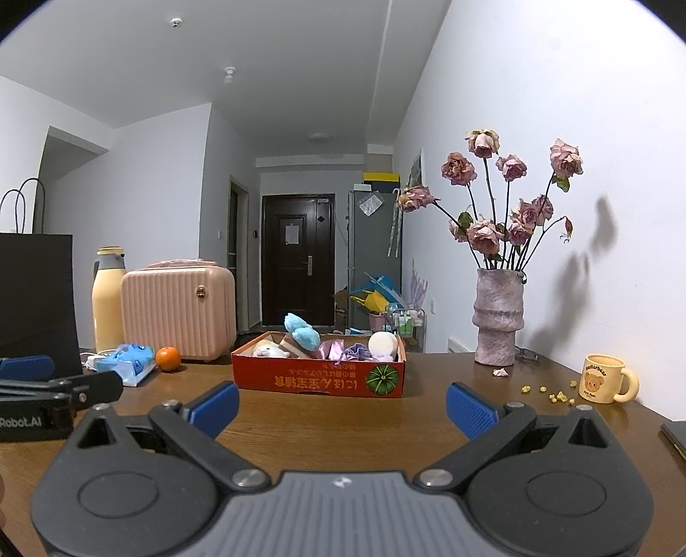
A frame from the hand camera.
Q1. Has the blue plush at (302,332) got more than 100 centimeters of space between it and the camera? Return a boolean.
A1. False

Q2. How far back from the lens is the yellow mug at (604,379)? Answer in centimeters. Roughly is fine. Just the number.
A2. 44

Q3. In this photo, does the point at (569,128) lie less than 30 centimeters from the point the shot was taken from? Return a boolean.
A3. False

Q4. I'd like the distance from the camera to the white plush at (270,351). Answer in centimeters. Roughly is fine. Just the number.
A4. 61

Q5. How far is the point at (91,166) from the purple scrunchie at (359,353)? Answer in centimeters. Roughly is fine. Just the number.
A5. 406

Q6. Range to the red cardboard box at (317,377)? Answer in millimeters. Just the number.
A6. 574

